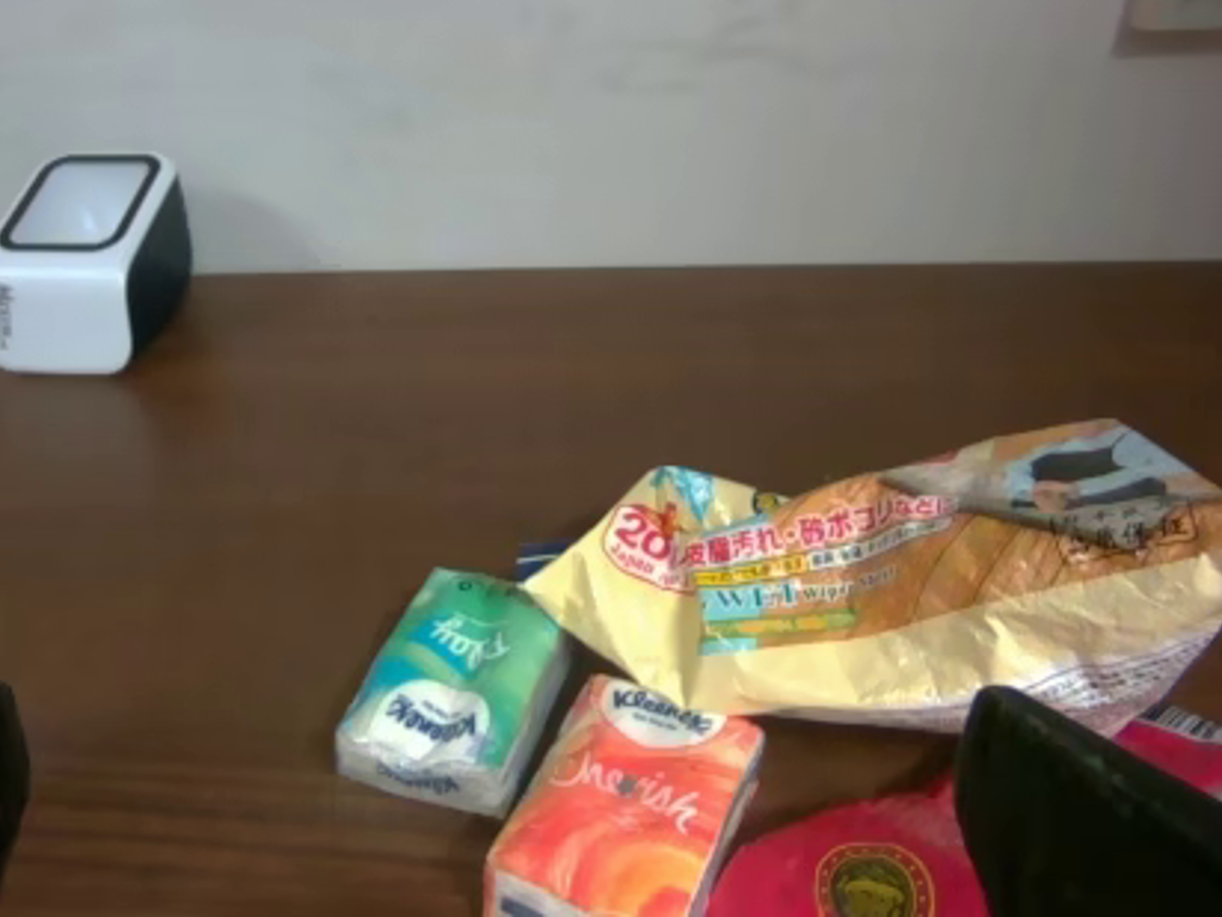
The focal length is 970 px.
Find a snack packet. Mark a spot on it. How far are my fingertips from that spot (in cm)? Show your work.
Where the fingertips would meet: at (484, 733), depth ~ 9.5 cm
Snack packet: at (1039, 562), depth ~ 21.8 cm
Ahead = object depth - fingertip depth = 21.8 - 9.5 = 12.3 cm
Right of the fingertips ~ 12.6 cm
Down from the fingertips ~ 0.7 cm
Straight-line distance = sqrt(ahead**2 + right**2 + down**2) = sqrt(12.3**2 + 12.6**2 + 0.7**2) = 17.6 cm
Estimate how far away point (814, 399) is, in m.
0.48
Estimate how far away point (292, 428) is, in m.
0.47
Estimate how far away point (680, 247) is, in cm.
61.9
